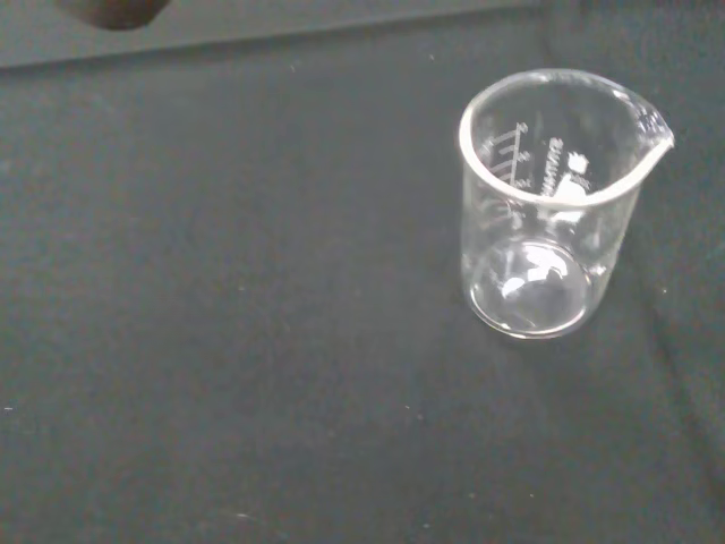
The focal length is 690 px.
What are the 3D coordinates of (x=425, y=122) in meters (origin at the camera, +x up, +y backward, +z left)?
(0.086, -0.396, -0.034)

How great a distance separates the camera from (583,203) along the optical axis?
0.765 ft

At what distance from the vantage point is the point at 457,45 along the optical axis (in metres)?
0.434

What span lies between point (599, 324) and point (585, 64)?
0.182m

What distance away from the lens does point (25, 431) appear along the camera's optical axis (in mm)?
302

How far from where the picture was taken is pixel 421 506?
0.269 metres

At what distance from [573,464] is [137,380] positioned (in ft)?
0.623

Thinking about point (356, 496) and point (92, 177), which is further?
point (92, 177)

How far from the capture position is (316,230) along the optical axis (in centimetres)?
35.5

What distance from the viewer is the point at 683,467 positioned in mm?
270

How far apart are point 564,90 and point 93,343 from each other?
0.236 metres

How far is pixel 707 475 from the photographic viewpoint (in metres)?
0.267

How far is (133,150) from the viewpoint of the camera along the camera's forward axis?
1.317 feet

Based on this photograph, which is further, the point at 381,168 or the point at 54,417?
the point at 381,168

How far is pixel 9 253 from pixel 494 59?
0.295 m

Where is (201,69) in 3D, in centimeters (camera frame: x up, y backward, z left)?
(12.9, -44.0, 10.4)

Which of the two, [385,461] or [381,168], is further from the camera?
[381,168]

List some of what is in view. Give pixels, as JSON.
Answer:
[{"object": "beaker", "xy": [548, 205]}]
